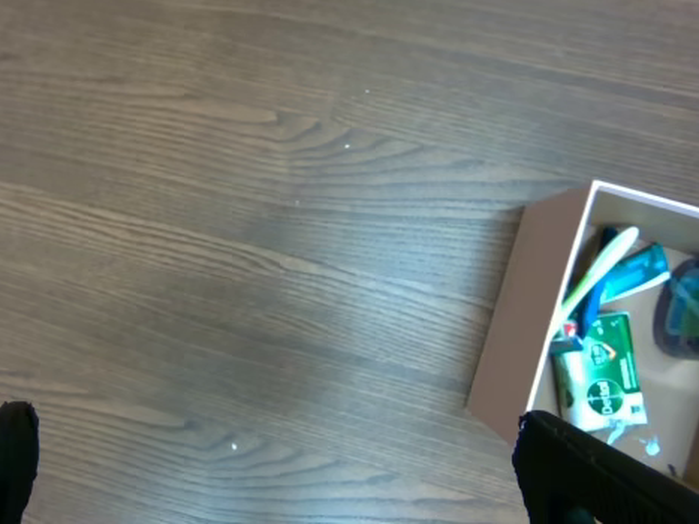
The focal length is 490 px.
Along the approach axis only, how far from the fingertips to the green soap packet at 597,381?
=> 22.9 cm
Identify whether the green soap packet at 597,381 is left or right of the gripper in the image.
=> Right
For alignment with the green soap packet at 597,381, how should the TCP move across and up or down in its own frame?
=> Right 25.0 cm and down 18.4 cm
